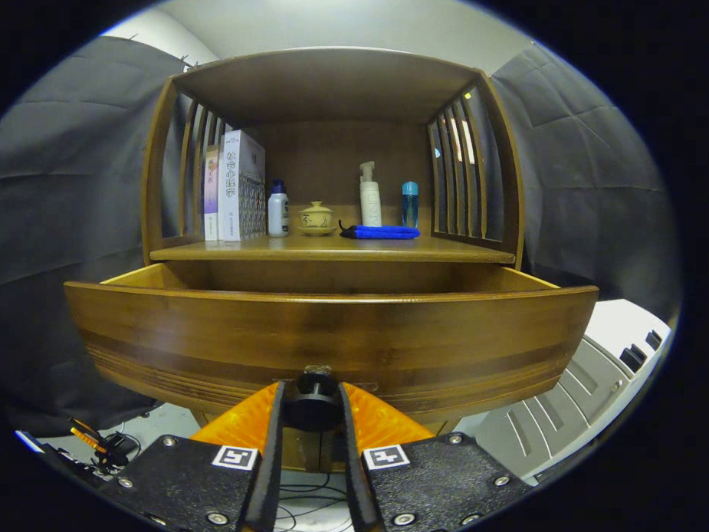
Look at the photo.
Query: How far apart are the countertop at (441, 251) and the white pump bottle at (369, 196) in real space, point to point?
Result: Approximately 27.8 centimetres
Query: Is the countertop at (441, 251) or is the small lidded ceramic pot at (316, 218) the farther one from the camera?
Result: The small lidded ceramic pot
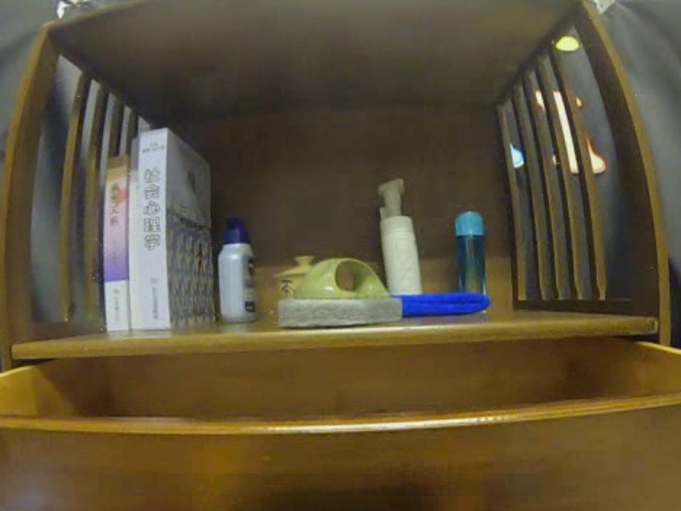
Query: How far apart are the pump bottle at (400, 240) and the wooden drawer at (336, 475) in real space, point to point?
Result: Approximately 48.1 centimetres
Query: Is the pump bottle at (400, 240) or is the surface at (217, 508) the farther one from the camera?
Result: The pump bottle at (400, 240)
